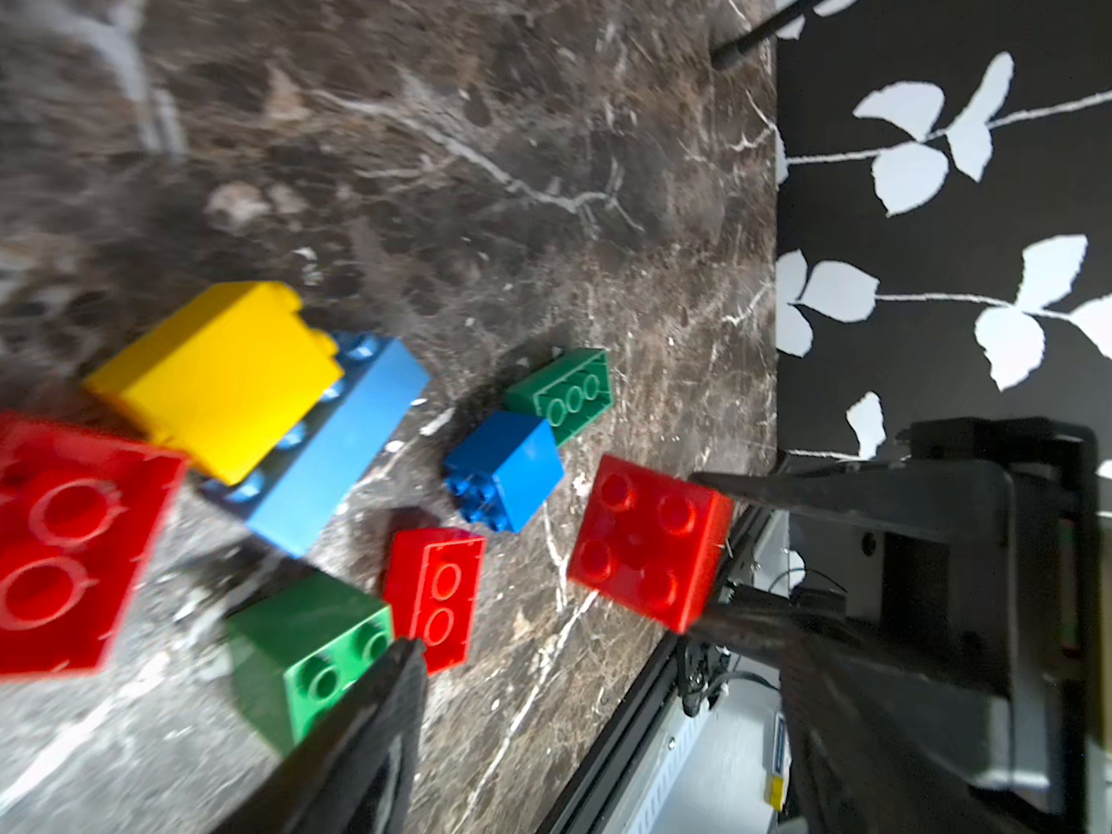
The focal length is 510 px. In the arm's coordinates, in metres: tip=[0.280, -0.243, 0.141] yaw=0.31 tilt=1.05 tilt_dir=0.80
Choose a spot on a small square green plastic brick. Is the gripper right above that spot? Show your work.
Small square green plastic brick: at (309, 639)
Where the gripper would land: (320, 545)
Offset right in the picture ≈ -0.002 m
Offset up in the picture ≈ -0.027 m
Picture right, in the arm's axes = (cos(yaw), sin(yaw)) = (cos(0.31), sin(0.31)) = (0.952, 0.305)
Picture up, in the arm's axes = (-sin(yaw), cos(yaw)) = (-0.305, 0.952)
Move = offset right × picture right + offset up × picture up = -0.002 × (0.952, 0.305) + (-0.027) × (-0.305, 0.952) = (0.006, -0.026) m
Target = tip + move = (0.280, -0.243) + (0.006, -0.026) = (0.286, -0.269) m
Distance to move = √(0.006² + (-0.026)²) = 0.027 m
Lined up (within 0.02 m)? 0.027 ≥ 0.02, so no
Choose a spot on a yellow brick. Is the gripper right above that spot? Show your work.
Yellow brick: at (228, 371)
Where the gripper would land: (320, 545)
Offset right in the picture ≈ -0.022 m
Offset up in the picture ≈ 0.048 m
Picture right, in the arm's axes = (cos(yaw), sin(yaw)) = (cos(0.31), sin(0.31)) = (0.952, 0.305)
Picture up, in the arm's axes = (-sin(yaw), cos(yaw)) = (-0.305, 0.952)
Move = offset right × picture right + offset up × picture up = -0.022 × (0.952, 0.305) + 0.048 × (-0.305, 0.952) = (-0.036, 0.039) m
Target = tip + move = (0.280, -0.243) + (-0.036, 0.039) = (0.244, -0.204) m
Distance to move = √((-0.036)² + 0.039²) = 0.053 m
Lined up (within 0.02 m)? 0.053 ≥ 0.02, so no
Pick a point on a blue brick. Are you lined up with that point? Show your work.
Blue brick: at (506, 469)
Where the gripper would land: (320, 545)
Offset right in the picture ≈ 0.077 m
Offset up in the picture ≈ 0.006 m
Picture right, in the arm's axes = (cos(yaw), sin(yaw)) = (cos(0.31), sin(0.31)) = (0.952, 0.305)
Picture up, in the arm's axes = (-sin(yaw), cos(yaw)) = (-0.305, 0.952)
Move = offset right × picture right + offset up × picture up = 0.077 × (0.952, 0.305) + 0.006 × (-0.305, 0.952) = (0.071, 0.029) m
Target = tip + move = (0.280, -0.243) + (0.071, 0.029) = (0.351, -0.214) m
Distance to move = √(0.071² + 0.029²) = 0.077 m
Lined up (within 0.02 m)? 0.077 ≥ 0.02, so no
